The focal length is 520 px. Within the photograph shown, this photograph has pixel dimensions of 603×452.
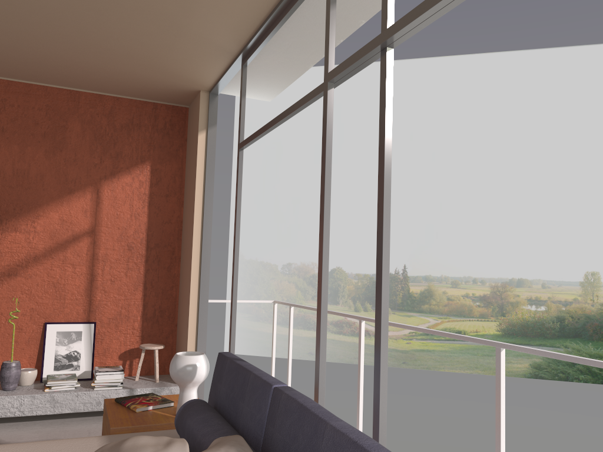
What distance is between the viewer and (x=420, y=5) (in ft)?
6.47

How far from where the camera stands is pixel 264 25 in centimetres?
371

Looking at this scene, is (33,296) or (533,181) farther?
(533,181)

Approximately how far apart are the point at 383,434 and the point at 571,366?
1997 centimetres

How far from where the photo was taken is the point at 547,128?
2010 cm

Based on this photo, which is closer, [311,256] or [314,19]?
[314,19]

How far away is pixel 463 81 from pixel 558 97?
11.8ft

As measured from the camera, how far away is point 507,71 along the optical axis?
20.7m

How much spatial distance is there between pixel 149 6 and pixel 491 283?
1896 centimetres

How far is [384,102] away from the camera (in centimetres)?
224

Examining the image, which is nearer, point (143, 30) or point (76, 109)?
point (143, 30)

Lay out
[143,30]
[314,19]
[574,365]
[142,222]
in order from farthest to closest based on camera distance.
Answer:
1. [574,365]
2. [142,222]
3. [143,30]
4. [314,19]

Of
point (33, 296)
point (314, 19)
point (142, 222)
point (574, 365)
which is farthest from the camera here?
point (574, 365)

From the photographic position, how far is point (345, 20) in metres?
3.67

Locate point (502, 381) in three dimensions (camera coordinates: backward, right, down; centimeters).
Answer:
(-251, 96, 74)

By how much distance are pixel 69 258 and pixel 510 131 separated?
62.3ft

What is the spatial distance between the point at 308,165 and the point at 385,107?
2054 cm

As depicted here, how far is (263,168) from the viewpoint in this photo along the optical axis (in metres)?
23.2

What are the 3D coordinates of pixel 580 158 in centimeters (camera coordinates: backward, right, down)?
(-1969, 1051, -256)

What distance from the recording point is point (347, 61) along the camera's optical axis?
2.50 metres

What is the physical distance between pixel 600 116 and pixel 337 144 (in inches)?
399

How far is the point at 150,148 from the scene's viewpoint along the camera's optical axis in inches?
218

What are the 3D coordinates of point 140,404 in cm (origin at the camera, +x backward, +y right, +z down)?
(-306, -94, 104)
